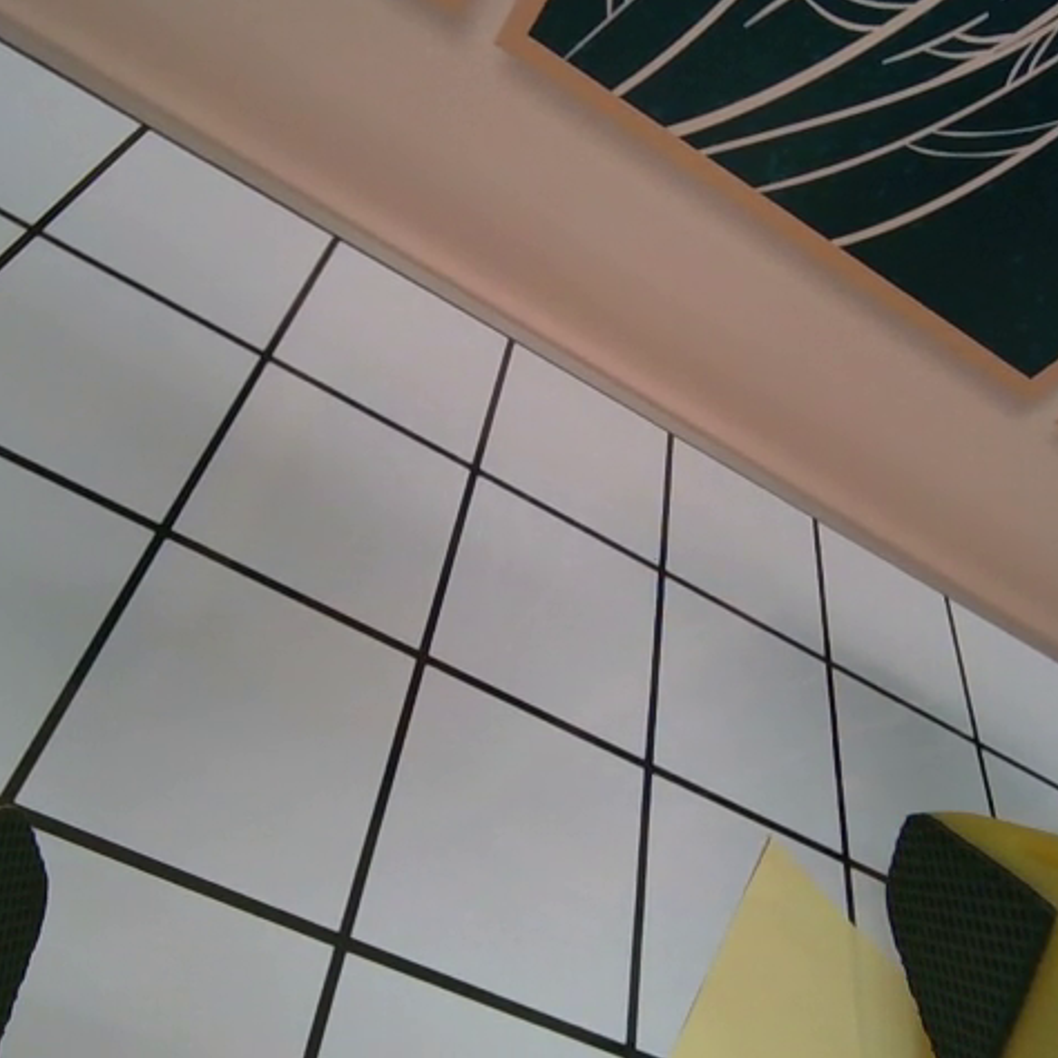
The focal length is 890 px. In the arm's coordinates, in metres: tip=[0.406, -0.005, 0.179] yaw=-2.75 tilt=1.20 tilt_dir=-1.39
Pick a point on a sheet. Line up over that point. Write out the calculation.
Sheet: pixel (782, 983)
Going straight down, the gripper lands: below the picture
Error right in the picture ≈ 0.220 m
Error up in the picture ≈ 0.040 m
Picture right, in the arm's axes = (cos(yaw), sin(yaw)) = (cos(-2.75), sin(-2.75)) = (-0.924, -0.382)
Picture up, in the arm's axes = (-sin(yaw), cos(yaw)) = (0.382, -0.924)
Move = error right × picture right + error up × picture up = 0.220 × (-0.924, -0.382) + 0.040 × (0.382, -0.924) = (-0.188, -0.121) m
Target = tip + move = (0.406, -0.005) + (-0.188, -0.121) = (0.218, -0.126) m
Distance to move = √((-0.188)² + (-0.121)²) = 0.224 m
Already lined up (within 0.02 m)? 0.224 ≥ 0.02, so no
